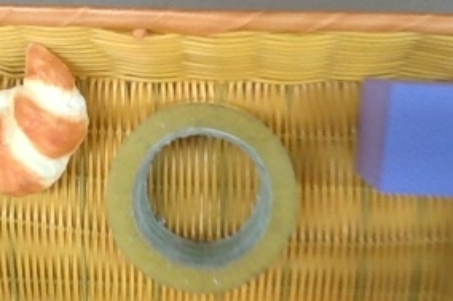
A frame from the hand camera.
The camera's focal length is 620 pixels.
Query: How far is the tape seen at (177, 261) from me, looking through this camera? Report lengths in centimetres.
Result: 36.3
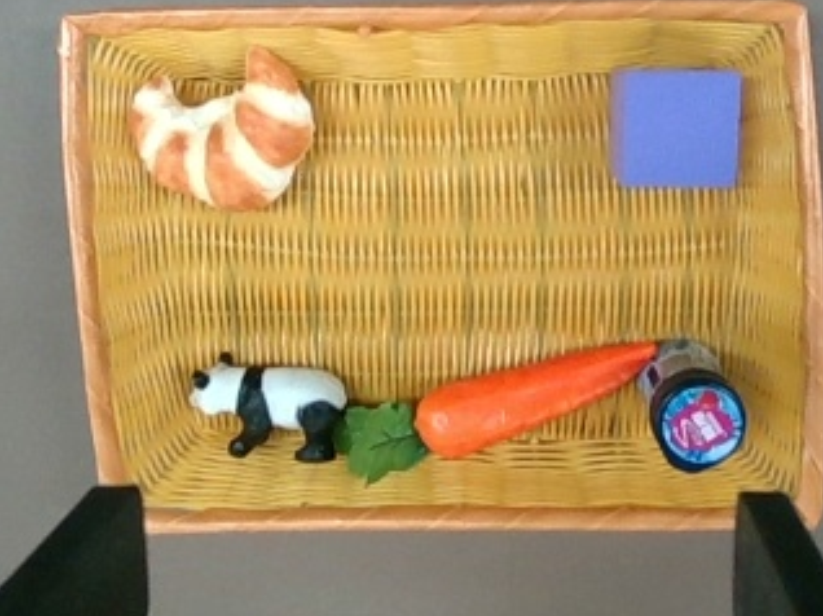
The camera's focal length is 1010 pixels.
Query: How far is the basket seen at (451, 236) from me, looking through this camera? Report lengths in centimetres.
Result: 58.9
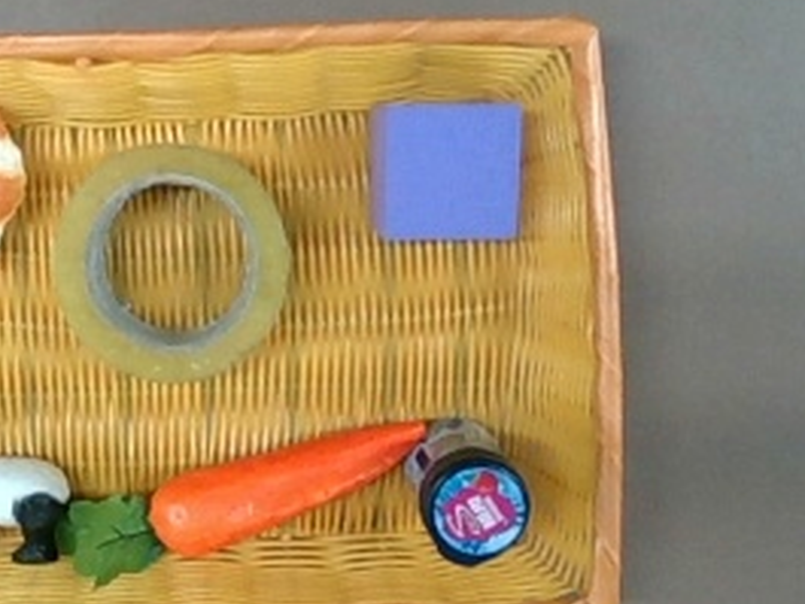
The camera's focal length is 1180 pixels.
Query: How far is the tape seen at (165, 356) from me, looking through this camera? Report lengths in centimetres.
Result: 55.4
